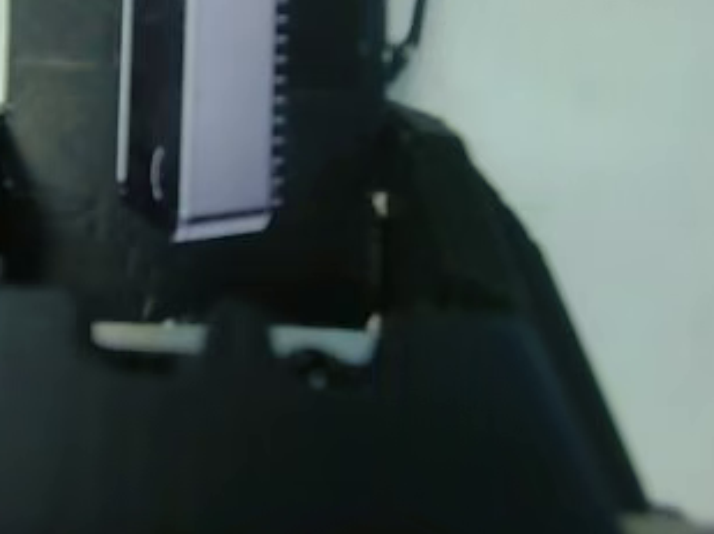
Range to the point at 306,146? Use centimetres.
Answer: Maybe 9.9 cm.
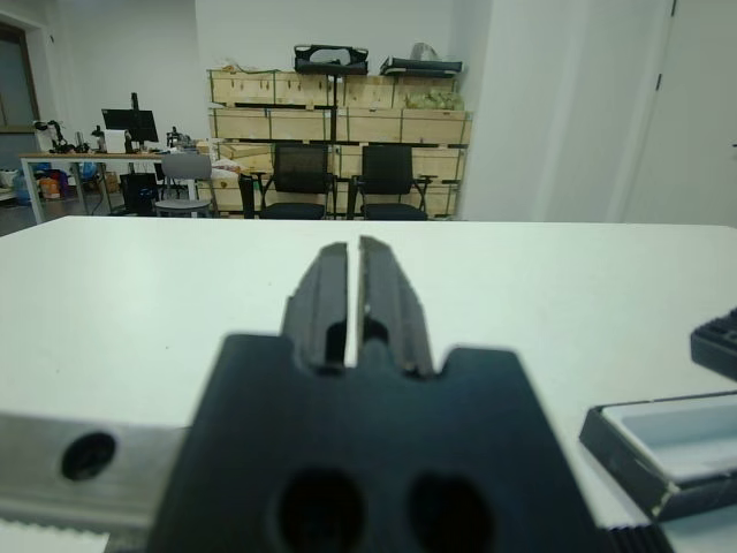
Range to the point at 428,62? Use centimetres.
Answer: Maybe 254.7 cm.
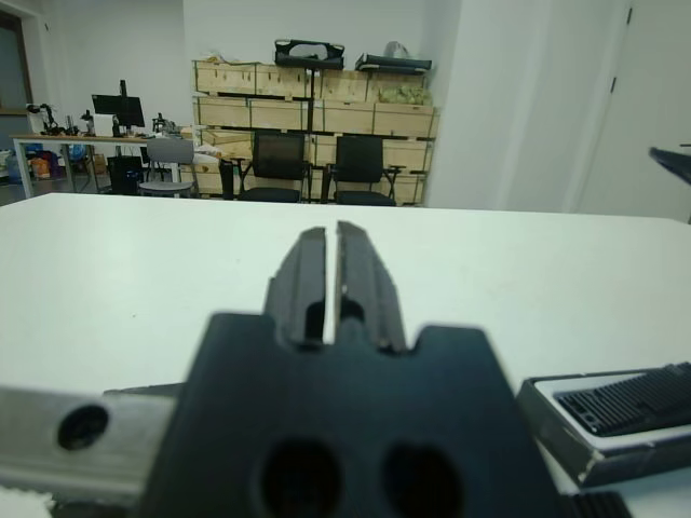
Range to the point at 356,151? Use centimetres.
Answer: Maybe 265.7 cm.
